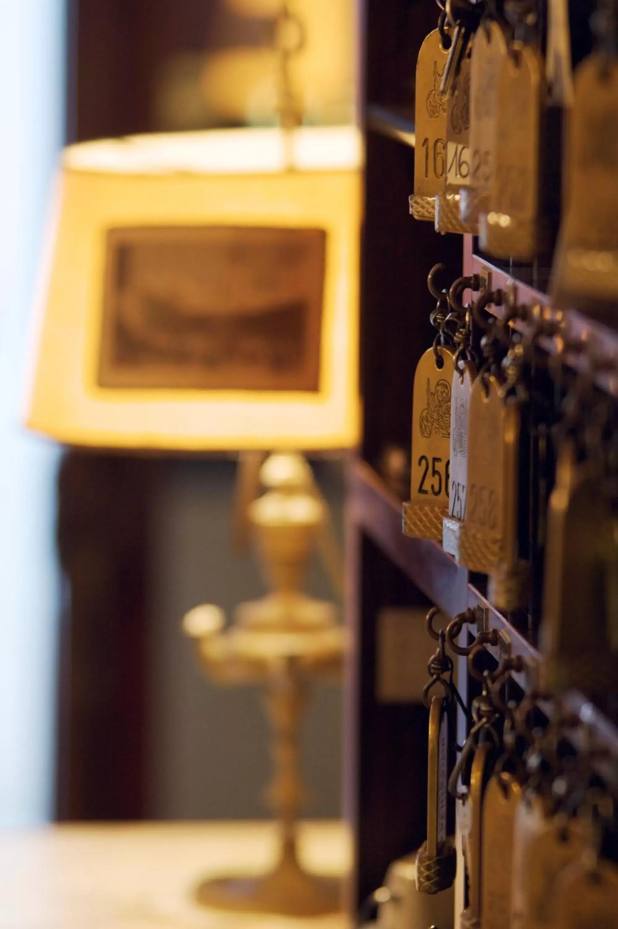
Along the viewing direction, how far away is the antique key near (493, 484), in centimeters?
105.6
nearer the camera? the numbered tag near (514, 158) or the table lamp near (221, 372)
numbered tag
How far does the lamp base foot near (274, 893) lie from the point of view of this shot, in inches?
69.4
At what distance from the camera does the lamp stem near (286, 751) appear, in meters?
1.814
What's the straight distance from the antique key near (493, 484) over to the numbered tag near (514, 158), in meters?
0.147
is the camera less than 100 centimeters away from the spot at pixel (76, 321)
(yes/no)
no
